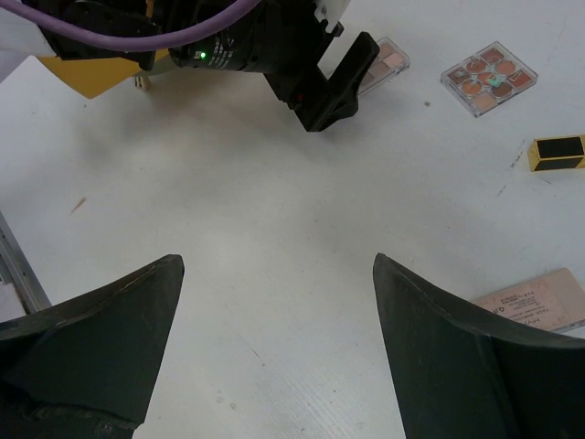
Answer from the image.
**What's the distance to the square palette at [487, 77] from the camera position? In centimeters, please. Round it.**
38

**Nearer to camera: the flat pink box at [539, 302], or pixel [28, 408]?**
pixel [28, 408]

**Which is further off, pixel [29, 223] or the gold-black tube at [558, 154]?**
pixel [29, 223]

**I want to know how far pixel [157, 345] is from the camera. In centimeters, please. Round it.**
12

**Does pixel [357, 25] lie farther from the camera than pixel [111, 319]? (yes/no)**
yes

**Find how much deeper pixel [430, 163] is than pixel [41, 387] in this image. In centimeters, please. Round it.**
31

